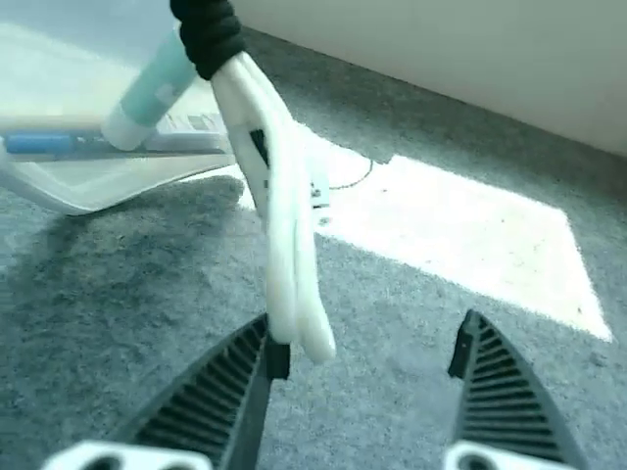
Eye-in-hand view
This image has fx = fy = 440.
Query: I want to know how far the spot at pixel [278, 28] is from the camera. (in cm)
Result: ~47.1 centimeters
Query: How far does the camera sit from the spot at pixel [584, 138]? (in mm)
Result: ~490 millimeters
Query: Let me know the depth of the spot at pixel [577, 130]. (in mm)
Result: ~486 millimeters
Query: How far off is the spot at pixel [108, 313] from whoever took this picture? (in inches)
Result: ~10.0 inches
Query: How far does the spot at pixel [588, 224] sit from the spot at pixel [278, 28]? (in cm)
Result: ~36.2 centimeters
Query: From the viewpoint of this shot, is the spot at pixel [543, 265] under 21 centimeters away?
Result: no
